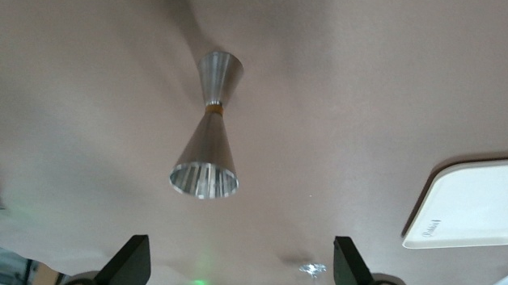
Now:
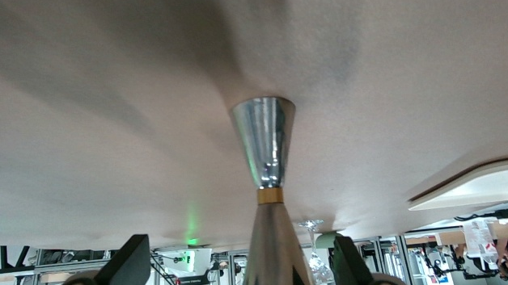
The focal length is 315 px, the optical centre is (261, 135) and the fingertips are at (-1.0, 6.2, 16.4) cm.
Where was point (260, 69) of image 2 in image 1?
[212, 27]
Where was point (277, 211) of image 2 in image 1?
[214, 118]
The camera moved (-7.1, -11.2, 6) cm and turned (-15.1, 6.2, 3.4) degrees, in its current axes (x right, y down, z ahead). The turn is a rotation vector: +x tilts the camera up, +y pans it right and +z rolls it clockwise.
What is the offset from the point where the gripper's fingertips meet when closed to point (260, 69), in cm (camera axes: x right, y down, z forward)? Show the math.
Match in image 1: (212, 27)
Lens distortion: small
Without the rotation = (212, 27) rotated by (15.1, -6.2, -3.4) degrees = (156, -77)
Shift in y = -77 − 69 = -146 px
Pixels from centre = -77 − 135 = -212 px
Depth = (focal length × move down − pixels from centre × move ahead) ÷ shift = (315 × (-11.2) − (-212) × 6) ÷ (-146) = (-3528 − (-1272)) ÷ (-146) = -2256 ÷ (-146) = 15.5 cm
Right of the camera = (x − centre x) × depth ÷ focal length = (260 − 261) × 15.5 ÷ 315 = 0.0 cm
Down from the camera = (y − centre y) × depth ÷ focal length = (69 − 135) × 15.5 ÷ 315 = -3.2 cm
Offset = (right, down, depth) − fingertips = (0.0, -3.2, 15.5) − (-1.0, 6.2, 16.4) = (1.0, -9.4, -0.9) cm
Is that point where the fingertips would close? no
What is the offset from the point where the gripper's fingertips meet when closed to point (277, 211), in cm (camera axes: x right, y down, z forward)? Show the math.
Match in image 1: (214, 118)
Lens distortion: small
Without the rotation = (214, 118) rotated by (15.1, -6.2, -3.4) degrees = (171, 34)
Shift in y = 34 − 211 = -177 px
Pixels from centre = 34 − 135 = -101 px
Depth = (focal length × move down − pixels from centre × move ahead) ÷ shift = (315 × (-11.2) − (-101) × 6) ÷ (-177) = (-3528 − (-606)) ÷ (-177) = -2922 ÷ (-177) = 16.5 cm
Right of the camera = (x − centre x) × depth ÷ focal length = (277 − 261) × 16.5 ÷ 315 = 0.8 cm
Down from the camera = (y − centre y) × depth ÷ focal length = (211 − 135) × 16.5 ÷ 315 = 4.0 cm
Offset = (right, down, depth) − fingertips = (0.8, 4.0, 16.5) − (-1.0, 6.2, 16.4) = (1.8, -2.2, 0.1) cm
Is that point where the fingertips would close? no
